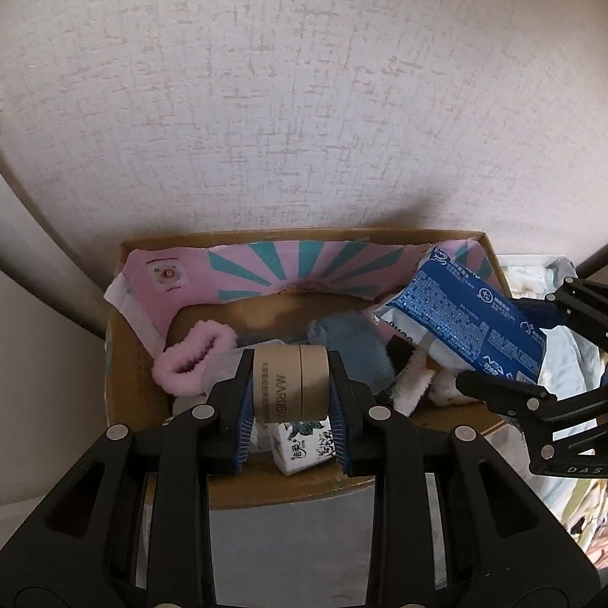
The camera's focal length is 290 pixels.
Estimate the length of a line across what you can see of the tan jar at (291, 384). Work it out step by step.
Real size ≈ 3.2 cm
Opposite edges: (291, 344), (291, 422)
Size in pixels = 422 − 344 = 78 px
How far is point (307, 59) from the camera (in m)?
0.122
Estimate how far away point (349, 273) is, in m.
0.287
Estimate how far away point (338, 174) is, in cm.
20.6
